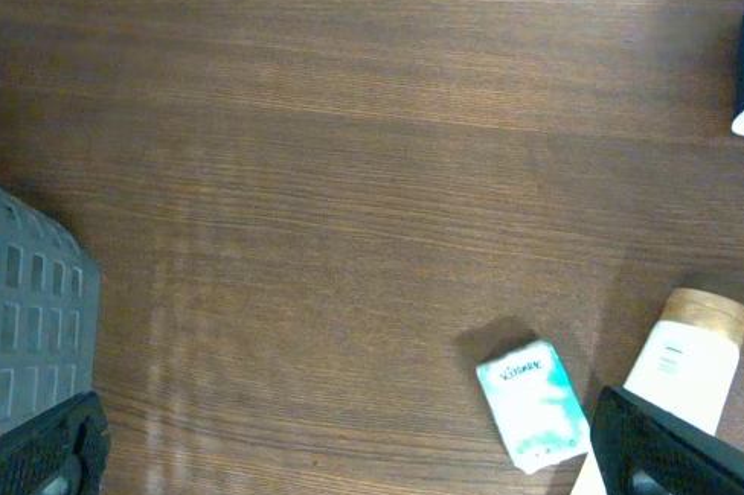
[request] how far is the white tube at pixel [682, 372] off the gripper centerline, left or right? A rough figure will do. Answer in a sentence.
[reply] The left/right gap between the gripper fingers and the white tube at pixel [682, 372] measures 21cm to the right.
[request] Suppose you drive the end effector forward by 10cm. Would you still come up short of the white tube at pixel [682, 372]? Reply YES or NO.
[reply] YES
